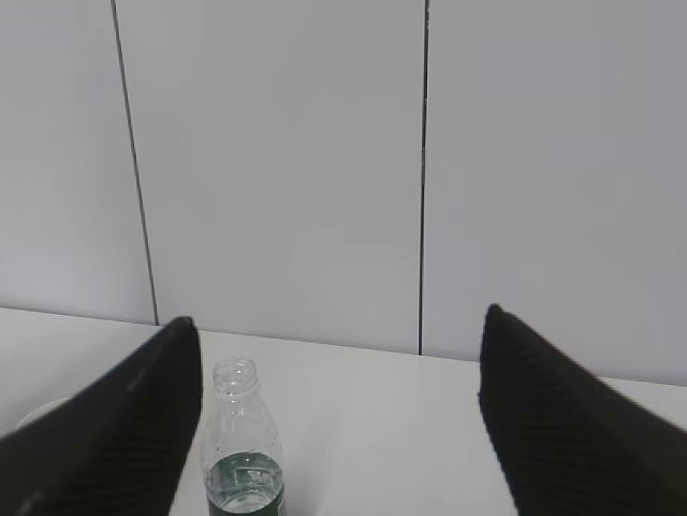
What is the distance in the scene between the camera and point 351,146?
0.65 metres

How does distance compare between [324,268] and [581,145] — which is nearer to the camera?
[581,145]

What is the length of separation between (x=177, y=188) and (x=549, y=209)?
1.605 feet

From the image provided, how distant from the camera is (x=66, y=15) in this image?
697mm

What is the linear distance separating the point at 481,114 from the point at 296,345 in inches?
15.66

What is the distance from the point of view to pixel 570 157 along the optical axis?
0.59 m

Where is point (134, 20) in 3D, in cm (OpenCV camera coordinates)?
(-26.8, -27.5, 67.4)

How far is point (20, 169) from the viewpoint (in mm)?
800

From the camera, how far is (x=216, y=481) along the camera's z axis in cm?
37.0

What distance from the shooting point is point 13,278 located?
0.88 m

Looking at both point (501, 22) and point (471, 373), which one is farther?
point (471, 373)

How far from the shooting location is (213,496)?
1.219ft

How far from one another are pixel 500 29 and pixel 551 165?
0.521ft

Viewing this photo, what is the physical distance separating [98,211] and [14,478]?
2.621ft

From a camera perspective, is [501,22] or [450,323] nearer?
[501,22]

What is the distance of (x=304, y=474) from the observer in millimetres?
512

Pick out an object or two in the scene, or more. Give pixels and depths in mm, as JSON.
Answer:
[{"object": "grey panelled wall", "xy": [279, 162], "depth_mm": 686}, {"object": "bottle", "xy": [246, 450], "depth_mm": 373}]

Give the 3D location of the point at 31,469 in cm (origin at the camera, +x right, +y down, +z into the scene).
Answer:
(-3.9, 2.9, 6.6)
